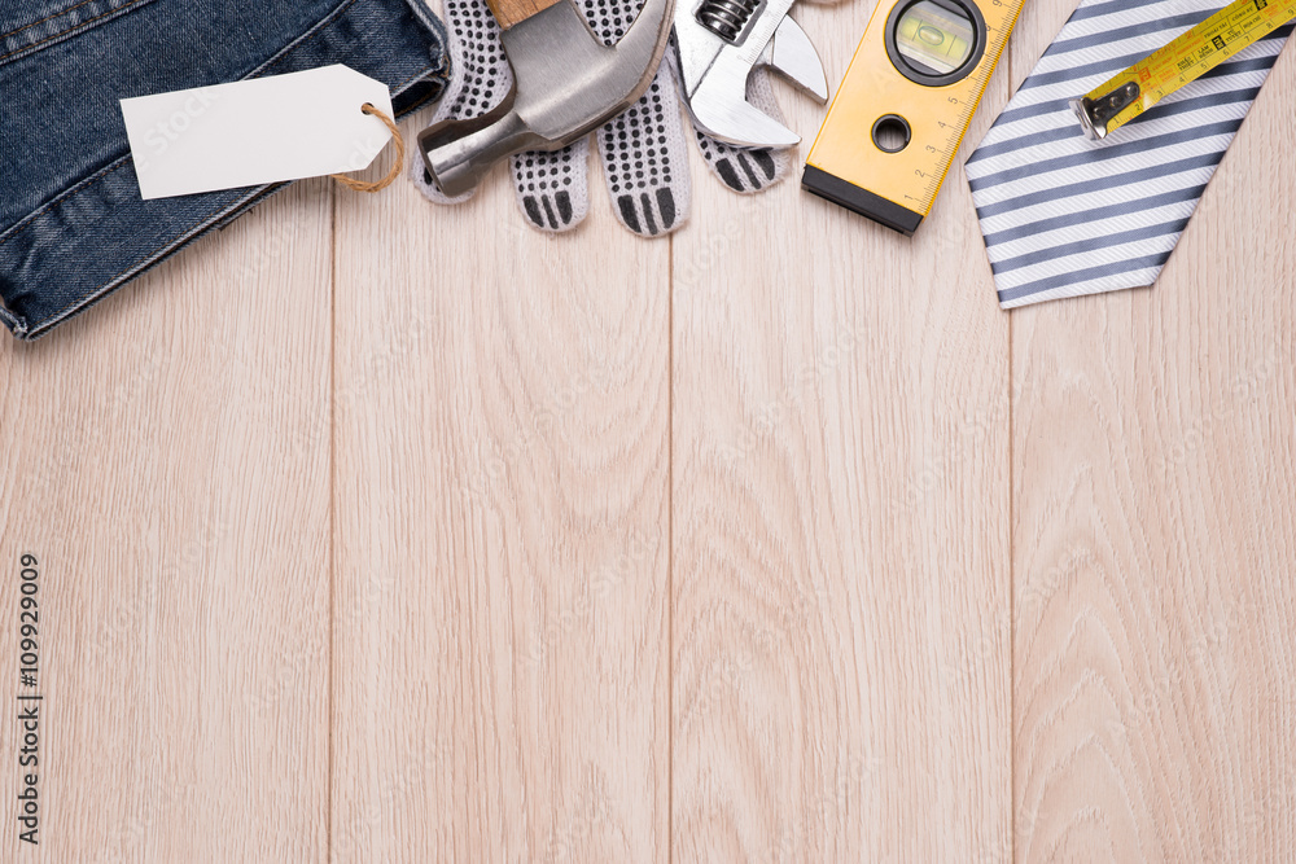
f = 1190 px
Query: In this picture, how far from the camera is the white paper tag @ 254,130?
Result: Close to 42.3 cm.
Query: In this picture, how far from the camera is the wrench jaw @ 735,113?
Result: Close to 42.9 cm.
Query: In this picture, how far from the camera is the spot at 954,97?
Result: Close to 43.0 cm.
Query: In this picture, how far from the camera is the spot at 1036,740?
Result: Close to 43.2 cm.
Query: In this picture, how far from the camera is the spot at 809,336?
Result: Close to 43.8 cm.
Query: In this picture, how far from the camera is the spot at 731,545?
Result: Close to 43.6 cm.
